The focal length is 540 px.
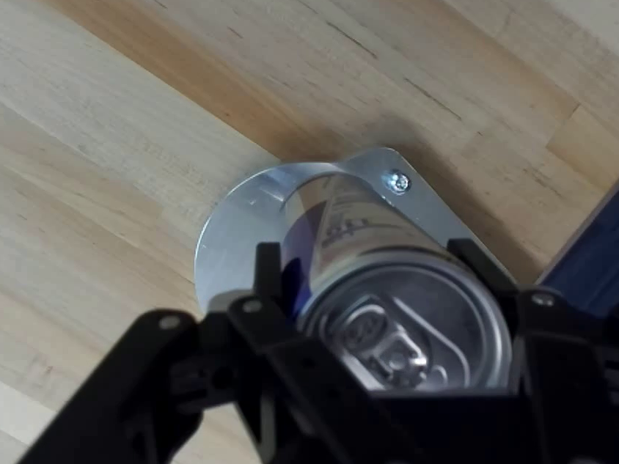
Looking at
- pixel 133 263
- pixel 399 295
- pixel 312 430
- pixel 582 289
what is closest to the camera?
pixel 312 430

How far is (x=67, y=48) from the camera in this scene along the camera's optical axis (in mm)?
303

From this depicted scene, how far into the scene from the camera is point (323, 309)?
134 millimetres

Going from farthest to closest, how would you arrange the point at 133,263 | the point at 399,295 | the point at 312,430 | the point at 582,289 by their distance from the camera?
the point at 582,289
the point at 133,263
the point at 399,295
the point at 312,430

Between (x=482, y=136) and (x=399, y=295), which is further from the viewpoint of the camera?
(x=482, y=136)

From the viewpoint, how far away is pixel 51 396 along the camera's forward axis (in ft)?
1.175

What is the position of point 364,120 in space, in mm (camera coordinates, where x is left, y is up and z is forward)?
(-33, 68, 331)

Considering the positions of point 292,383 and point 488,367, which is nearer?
point 292,383

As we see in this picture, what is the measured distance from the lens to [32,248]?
331mm

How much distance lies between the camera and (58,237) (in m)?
0.330

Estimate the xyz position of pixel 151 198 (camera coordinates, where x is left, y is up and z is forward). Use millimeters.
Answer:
(99, 21, 330)

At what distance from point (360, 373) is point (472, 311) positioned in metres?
0.032

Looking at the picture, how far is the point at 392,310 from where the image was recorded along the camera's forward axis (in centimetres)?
13.6

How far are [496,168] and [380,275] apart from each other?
24.0 cm

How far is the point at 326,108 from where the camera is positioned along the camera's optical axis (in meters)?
0.327

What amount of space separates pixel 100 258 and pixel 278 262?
22.5cm

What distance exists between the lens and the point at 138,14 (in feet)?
0.990

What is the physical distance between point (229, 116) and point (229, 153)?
0.023 m

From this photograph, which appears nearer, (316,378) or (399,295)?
(316,378)

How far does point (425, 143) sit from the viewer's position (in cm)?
33.9

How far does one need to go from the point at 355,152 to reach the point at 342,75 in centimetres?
4.7

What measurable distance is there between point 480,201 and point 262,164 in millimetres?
141

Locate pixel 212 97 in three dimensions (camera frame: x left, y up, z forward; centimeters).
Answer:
(5.8, 8.1, 31.8)
